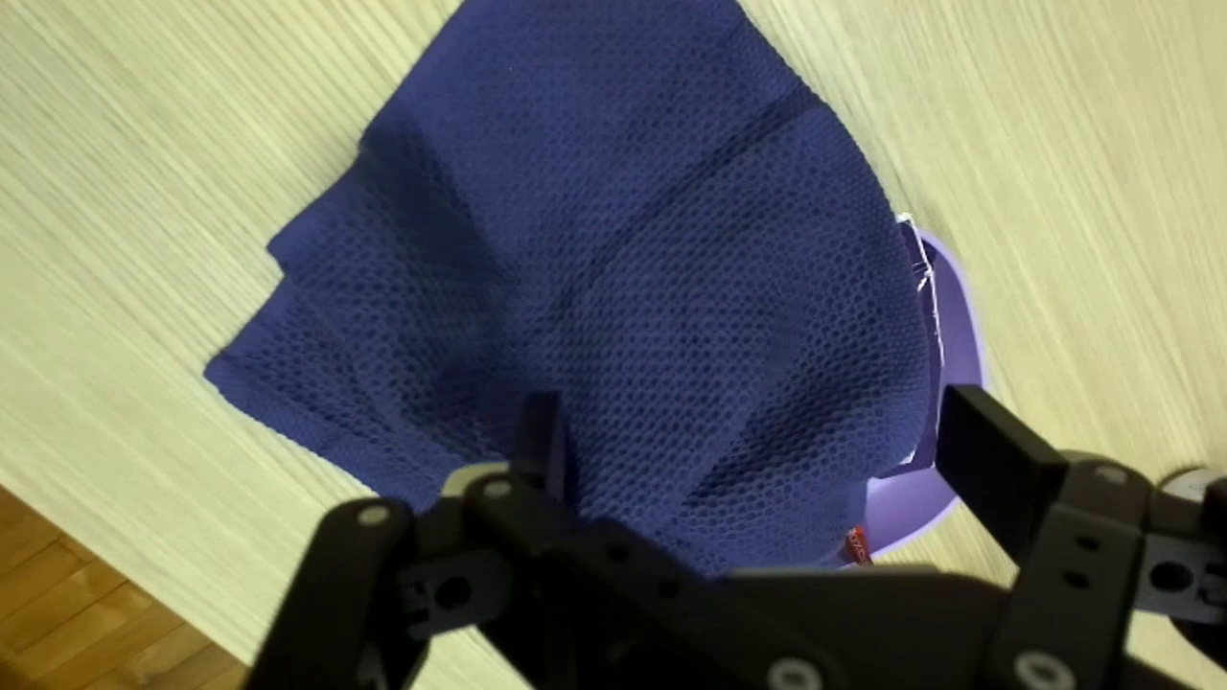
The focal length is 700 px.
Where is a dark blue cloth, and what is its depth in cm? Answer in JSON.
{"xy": [598, 233], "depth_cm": 30.1}
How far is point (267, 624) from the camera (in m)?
0.35
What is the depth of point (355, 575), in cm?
9.2
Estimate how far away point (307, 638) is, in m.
0.08
